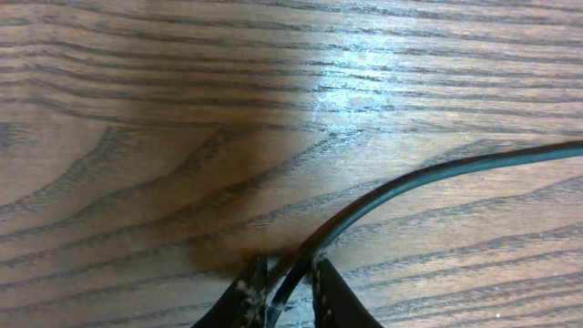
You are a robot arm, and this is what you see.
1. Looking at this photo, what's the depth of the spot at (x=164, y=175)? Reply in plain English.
The spot at (x=164, y=175) sits about 8.8 centimeters away.
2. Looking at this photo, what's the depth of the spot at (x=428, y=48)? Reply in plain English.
The spot at (x=428, y=48) sits about 8.6 centimeters away.
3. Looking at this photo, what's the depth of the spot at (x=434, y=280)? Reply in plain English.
The spot at (x=434, y=280) sits about 10.3 centimeters away.
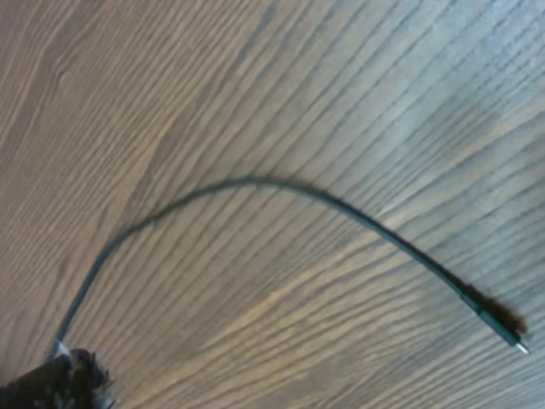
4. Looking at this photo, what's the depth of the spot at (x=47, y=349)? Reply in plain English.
The spot at (x=47, y=349) sits about 45.2 centimeters away.
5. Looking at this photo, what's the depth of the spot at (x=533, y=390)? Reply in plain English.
The spot at (x=533, y=390) sits about 22.8 centimeters away.
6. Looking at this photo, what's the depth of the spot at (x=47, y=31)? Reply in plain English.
The spot at (x=47, y=31) sits about 33.7 centimeters away.
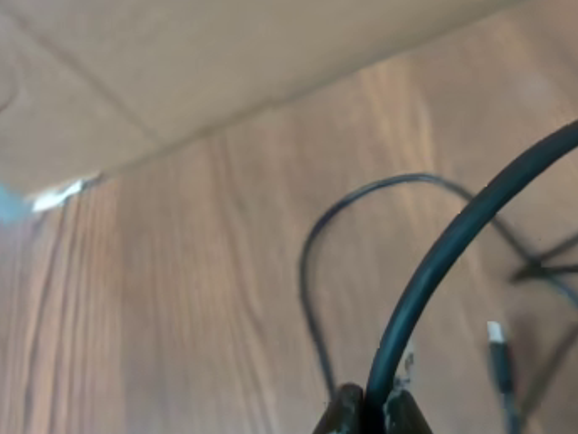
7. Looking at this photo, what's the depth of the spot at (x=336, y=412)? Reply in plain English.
The spot at (x=336, y=412) sits about 8.0 centimeters away.
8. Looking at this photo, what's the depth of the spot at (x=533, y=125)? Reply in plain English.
The spot at (x=533, y=125) sits about 37.5 centimeters away.
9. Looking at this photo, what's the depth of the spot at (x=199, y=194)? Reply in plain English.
The spot at (x=199, y=194) sits about 48.4 centimeters away.
